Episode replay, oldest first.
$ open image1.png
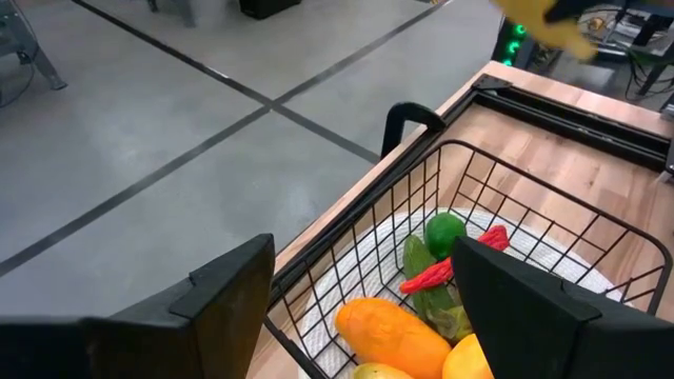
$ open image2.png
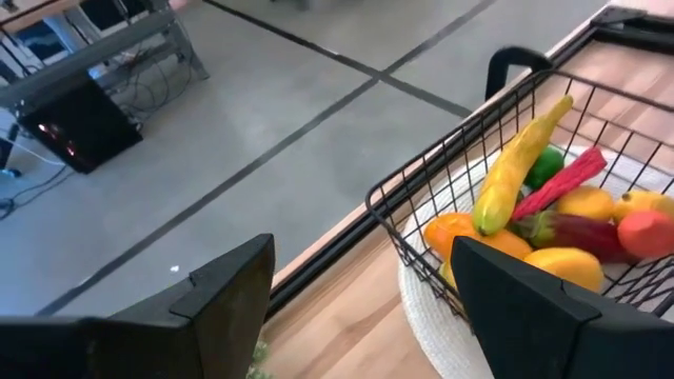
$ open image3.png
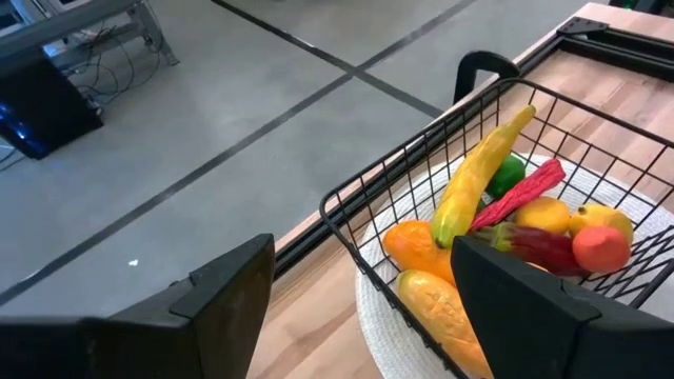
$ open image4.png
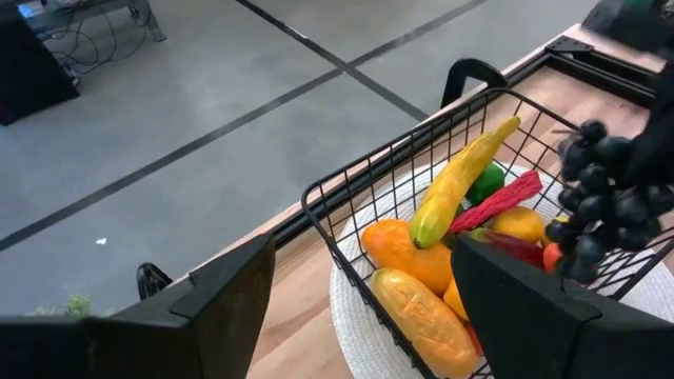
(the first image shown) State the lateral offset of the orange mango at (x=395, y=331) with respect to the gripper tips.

About 0.038 meters right.

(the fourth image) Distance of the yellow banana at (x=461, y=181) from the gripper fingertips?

The yellow banana at (x=461, y=181) is 0.298 meters away.

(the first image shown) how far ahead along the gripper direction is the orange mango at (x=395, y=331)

About 0.141 meters along the axis.

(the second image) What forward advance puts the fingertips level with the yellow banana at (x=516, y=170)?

0.265 meters in the pointing direction.

